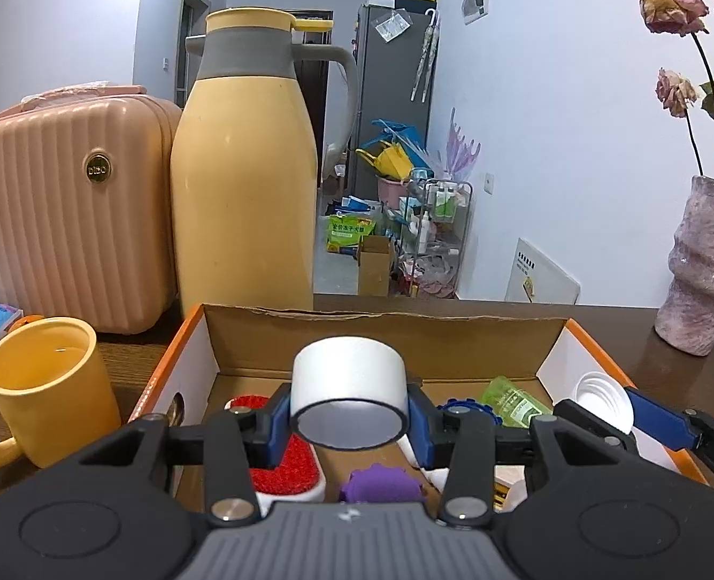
Input: Could you tell me how far apart point (164, 252) and point (359, 163) really are? Roughly is fine.
Output: ~264 cm
Input: Estimate depth: point (345, 479). Roughly is fine.
Output: Around 25 cm.
Input: What's the as-the-crow-flies distance from point (512, 115) to point (345, 479)? Roughly is fine.
Output: Roughly 162 cm.
Input: what depth is point (604, 205) at
Roughly is fine.
Output: It's about 94 cm away.
